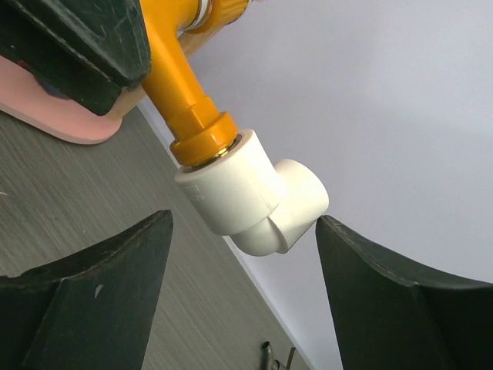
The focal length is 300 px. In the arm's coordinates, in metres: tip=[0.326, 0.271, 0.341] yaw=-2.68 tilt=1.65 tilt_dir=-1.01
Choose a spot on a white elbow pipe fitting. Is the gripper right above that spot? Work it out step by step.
White elbow pipe fitting: at (273, 207)
Spot straight below the gripper: (241, 221)
Gap right in the image ≈ -0.007 m (as if seen from straight overhead; perspective puts the point's pixel right of the landing spot)
Gap up in the image ≈ -0.010 m (as if seen from straight overhead; perspective puts the point's pixel above the landing spot)
Image right, in the arm's axes = (cos(yaw), sin(yaw)) = (cos(-2.68), sin(-2.68)) = (-0.895, -0.445)
Image up, in the arm's axes = (-sin(yaw), cos(yaw)) = (0.445, -0.895)
Move = gap right * image right + gap up * image up = -0.007 * (-0.895, -0.445) + (-0.010) * (0.445, -0.895) = (0.002, 0.012) m
Goal = tip + move = (0.326, 0.271) + (0.002, 0.012) = (0.328, 0.283) m
Distance to move = sqrt(0.002^2 + 0.012^2) = 0.012 m
Lined up (within 0.02 m)? 0.012 < 0.02, so yes
